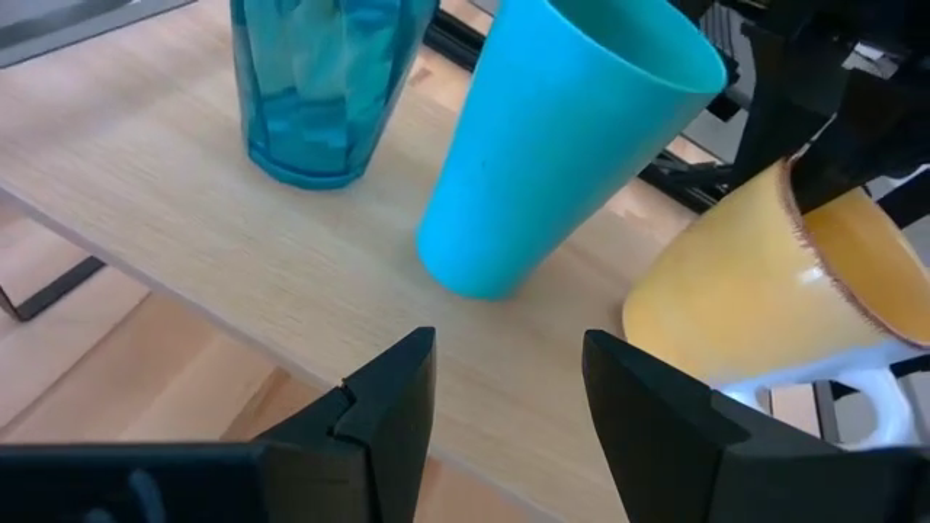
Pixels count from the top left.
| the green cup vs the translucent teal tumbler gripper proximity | the green cup |
